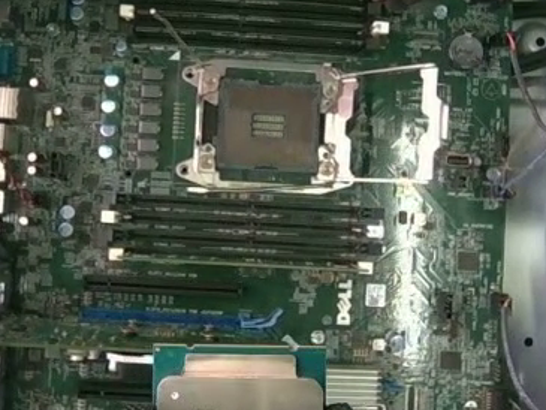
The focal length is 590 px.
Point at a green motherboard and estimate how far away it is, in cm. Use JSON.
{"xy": [256, 153], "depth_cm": 34.4}
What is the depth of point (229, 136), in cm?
34.3
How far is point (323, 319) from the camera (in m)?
0.34
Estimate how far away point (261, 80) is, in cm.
34.6
